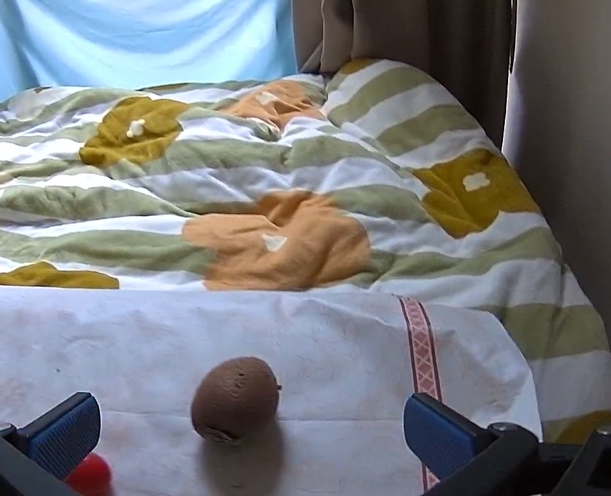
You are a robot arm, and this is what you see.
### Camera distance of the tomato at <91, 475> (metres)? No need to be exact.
I'd say 0.23 m.

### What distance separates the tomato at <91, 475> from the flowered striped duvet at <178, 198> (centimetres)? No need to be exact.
I get 63 cm.

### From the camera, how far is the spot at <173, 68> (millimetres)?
Somewhere near 1441 mm.

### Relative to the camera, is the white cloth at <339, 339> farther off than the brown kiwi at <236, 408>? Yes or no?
Yes

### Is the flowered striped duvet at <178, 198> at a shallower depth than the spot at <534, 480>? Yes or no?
No

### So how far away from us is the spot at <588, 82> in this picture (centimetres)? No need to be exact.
Looks like 85 cm.

